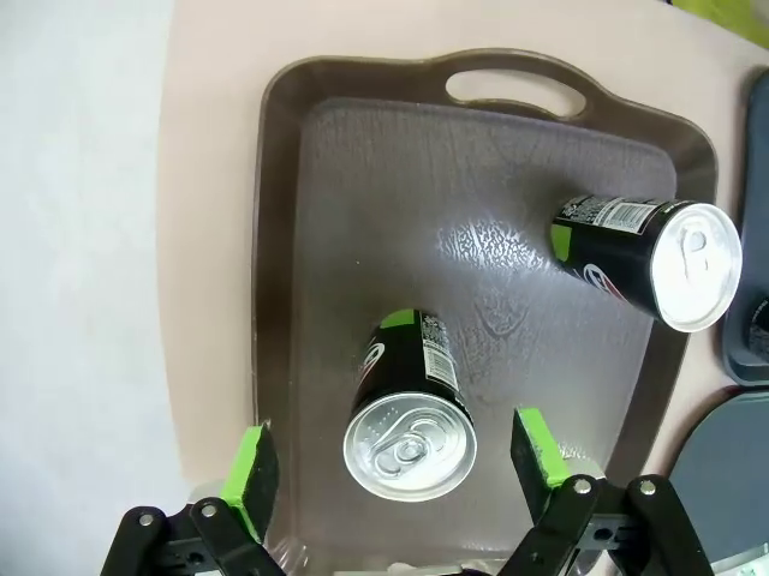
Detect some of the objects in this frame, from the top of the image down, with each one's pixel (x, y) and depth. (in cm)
1. dark gray tray: [379, 192]; 25.3 cm
2. black soda can: [678, 262]; 13.9 cm
3. black soda can: [410, 436]; 16.1 cm
4. yellow-green object: [554, 471]; 11.2 cm

